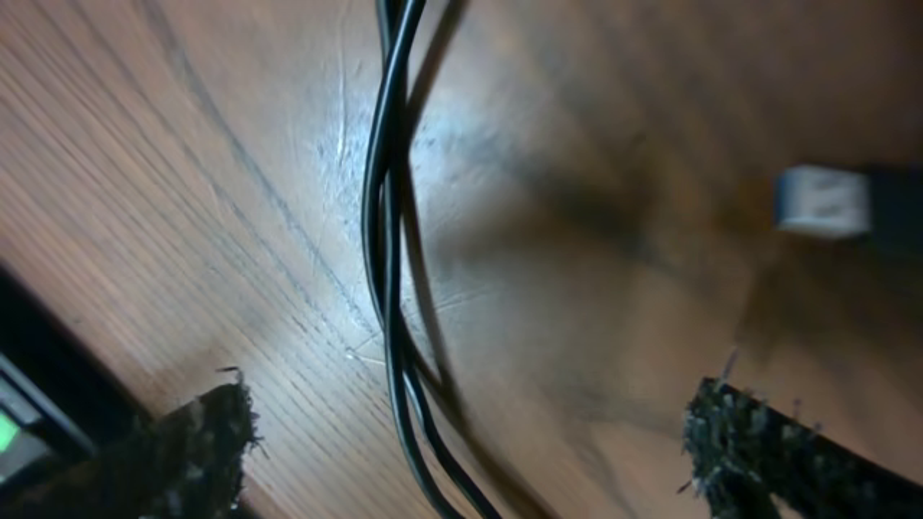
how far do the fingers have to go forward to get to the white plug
0.7 inches
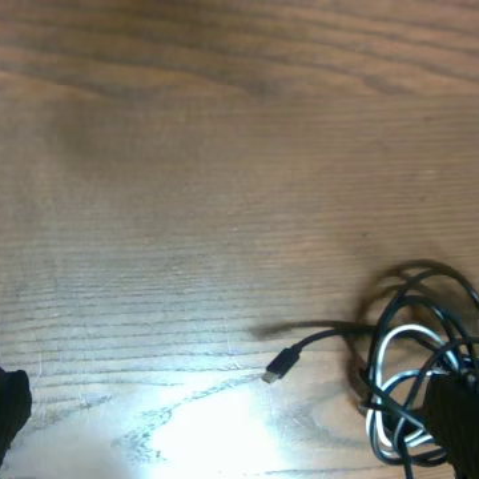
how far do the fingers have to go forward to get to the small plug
5.3 inches
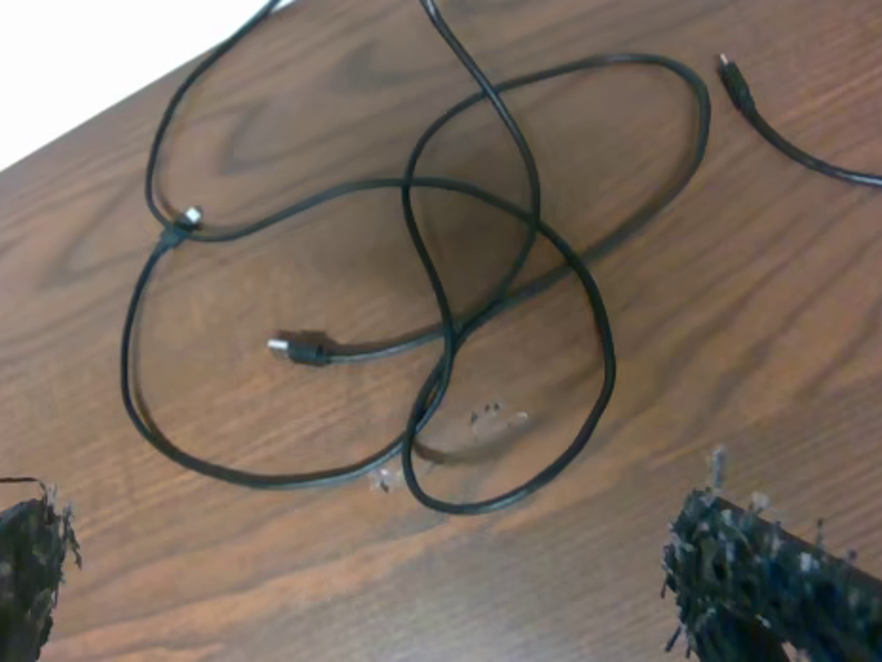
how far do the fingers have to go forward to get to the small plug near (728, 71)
10.3 inches
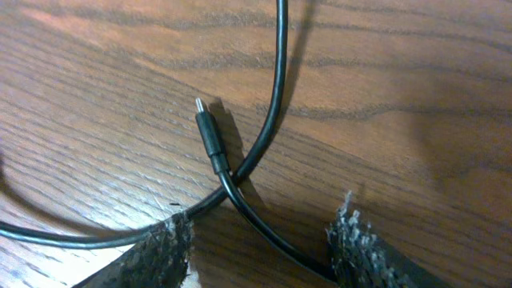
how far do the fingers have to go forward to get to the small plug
1.2 inches
